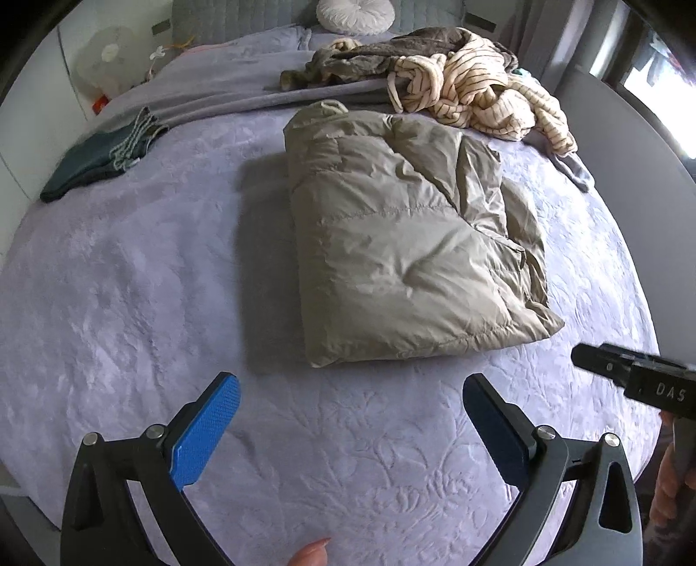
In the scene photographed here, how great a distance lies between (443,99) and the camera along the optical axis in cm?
48.9

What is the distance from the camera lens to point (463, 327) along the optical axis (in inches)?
8.62

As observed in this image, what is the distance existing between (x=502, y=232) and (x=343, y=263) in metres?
0.198

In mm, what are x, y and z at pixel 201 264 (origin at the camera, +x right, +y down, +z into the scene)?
(-191, -39, 308)

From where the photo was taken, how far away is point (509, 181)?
30.2 centimetres

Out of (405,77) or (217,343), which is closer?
(217,343)

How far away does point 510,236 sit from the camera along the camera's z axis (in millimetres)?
292

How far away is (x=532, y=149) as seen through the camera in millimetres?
518

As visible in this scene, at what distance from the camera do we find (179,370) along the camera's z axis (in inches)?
10.16

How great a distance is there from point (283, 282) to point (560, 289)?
426mm

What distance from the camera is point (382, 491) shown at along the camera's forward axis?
21.1 centimetres

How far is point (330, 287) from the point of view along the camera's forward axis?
0.232 meters

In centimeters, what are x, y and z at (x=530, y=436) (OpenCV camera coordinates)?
(5.9, 4.6, 6.3)

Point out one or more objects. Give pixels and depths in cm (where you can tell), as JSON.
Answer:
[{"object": "lavender bed cover", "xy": [130, 283], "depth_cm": 29.4}, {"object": "fan", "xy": [108, 57]}, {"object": "khaki puffer jacket", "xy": [404, 243], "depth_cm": 24.4}, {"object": "folded dark teal garment", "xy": [100, 160]}, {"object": "round white pillow", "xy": [355, 15]}]

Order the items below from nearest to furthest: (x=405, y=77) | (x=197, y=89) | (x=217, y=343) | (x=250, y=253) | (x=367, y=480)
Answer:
(x=367, y=480), (x=217, y=343), (x=250, y=253), (x=405, y=77), (x=197, y=89)

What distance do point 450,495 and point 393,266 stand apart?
0.807 feet

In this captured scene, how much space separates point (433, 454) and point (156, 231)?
482mm
